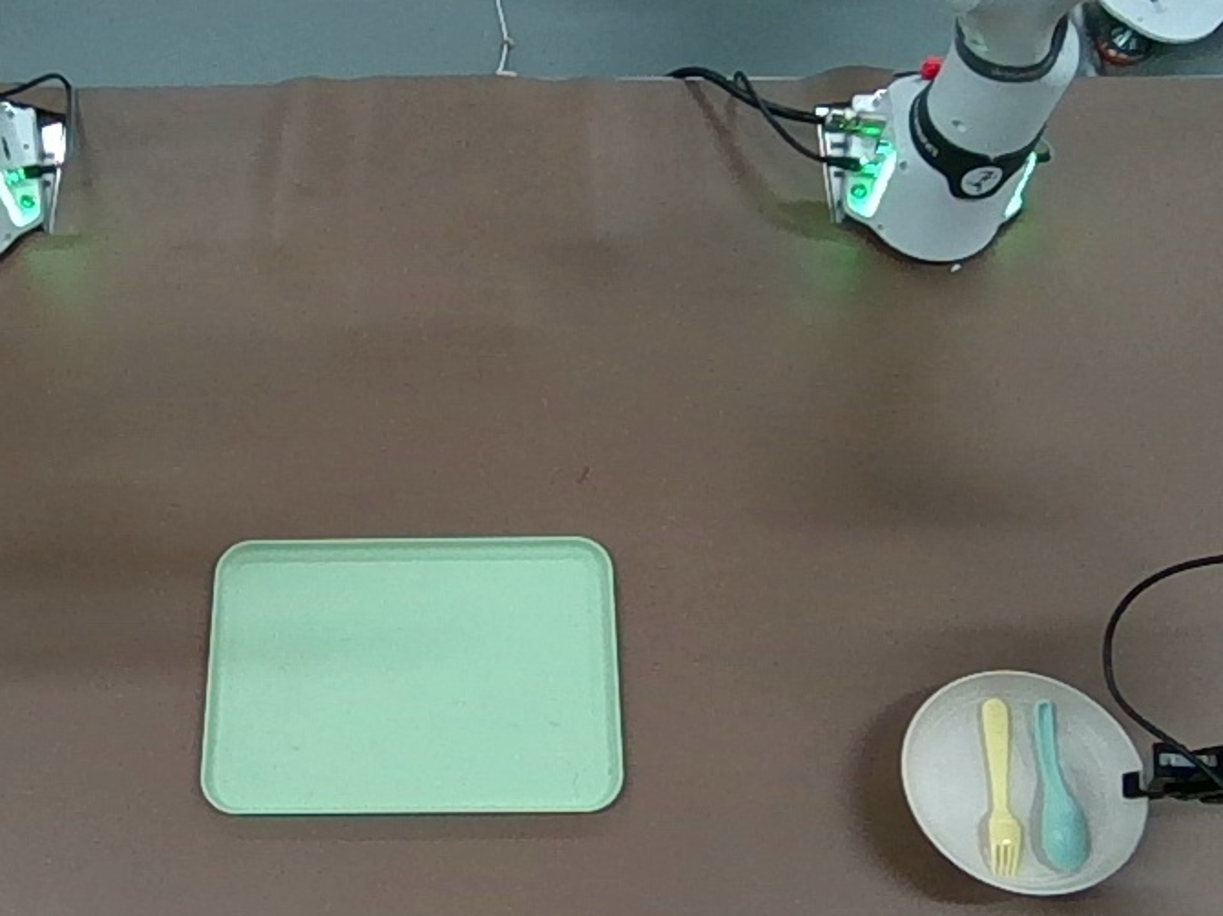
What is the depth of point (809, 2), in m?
2.498
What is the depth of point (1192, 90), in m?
1.368
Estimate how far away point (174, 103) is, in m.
1.383
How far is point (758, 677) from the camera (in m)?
1.124
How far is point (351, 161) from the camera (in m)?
1.339
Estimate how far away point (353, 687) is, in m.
1.127
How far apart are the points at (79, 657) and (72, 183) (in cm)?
56.2
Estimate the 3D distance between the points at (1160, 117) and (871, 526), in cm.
63.8
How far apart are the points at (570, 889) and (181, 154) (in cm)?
91.9
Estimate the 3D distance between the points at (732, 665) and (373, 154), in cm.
69.6
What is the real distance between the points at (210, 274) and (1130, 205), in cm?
100.5
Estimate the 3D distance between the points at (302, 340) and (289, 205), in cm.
17.1
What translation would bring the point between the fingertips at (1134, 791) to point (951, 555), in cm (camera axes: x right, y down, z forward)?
-7.9, -20.6, 16.9
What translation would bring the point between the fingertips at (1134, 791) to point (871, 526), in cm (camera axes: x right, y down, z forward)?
-15.1, -23.6, 18.5
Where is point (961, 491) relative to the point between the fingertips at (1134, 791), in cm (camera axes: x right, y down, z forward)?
-5.9, -27.1, 19.4
